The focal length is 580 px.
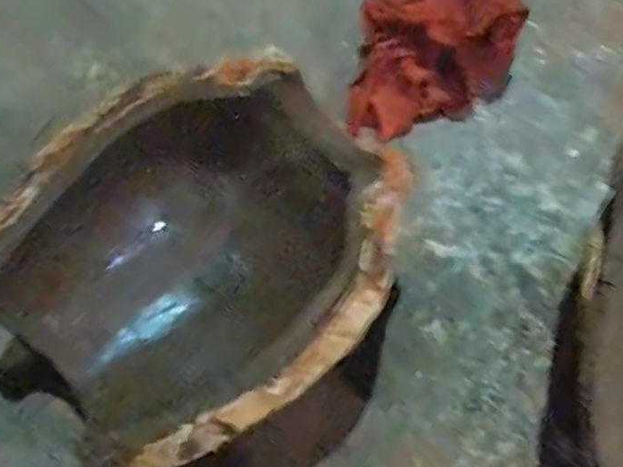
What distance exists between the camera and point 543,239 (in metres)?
0.611

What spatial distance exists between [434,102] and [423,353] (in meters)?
0.276

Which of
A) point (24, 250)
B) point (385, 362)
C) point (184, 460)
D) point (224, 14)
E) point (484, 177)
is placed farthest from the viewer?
point (224, 14)

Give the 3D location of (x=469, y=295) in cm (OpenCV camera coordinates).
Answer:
(16.3, 6.3, 59.3)

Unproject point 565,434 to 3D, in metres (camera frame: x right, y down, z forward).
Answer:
(0.234, 0.184, 0.534)

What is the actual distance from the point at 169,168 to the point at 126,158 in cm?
3.9

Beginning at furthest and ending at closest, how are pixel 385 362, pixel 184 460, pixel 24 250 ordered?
1. pixel 385 362
2. pixel 24 250
3. pixel 184 460

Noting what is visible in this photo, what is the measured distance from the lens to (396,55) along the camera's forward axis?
0.626 meters

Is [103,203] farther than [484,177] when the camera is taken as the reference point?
No

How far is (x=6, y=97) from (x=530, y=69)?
2.394ft

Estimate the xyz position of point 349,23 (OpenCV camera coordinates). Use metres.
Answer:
(0.057, -0.311, 0.833)

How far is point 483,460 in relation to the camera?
54.0 centimetres

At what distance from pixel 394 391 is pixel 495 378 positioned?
100 millimetres

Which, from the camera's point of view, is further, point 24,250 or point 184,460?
point 24,250

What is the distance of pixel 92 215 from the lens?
537 mm

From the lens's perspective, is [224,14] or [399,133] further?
[224,14]

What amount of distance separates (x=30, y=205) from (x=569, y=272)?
0.521 meters

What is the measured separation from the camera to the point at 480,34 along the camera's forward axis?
22.92 inches

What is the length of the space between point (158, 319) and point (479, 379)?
0.316 meters

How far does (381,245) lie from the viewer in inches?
17.99

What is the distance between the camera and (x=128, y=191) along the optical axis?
0.545 metres

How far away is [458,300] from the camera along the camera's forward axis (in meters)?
0.592

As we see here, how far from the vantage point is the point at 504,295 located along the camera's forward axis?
23.31 inches
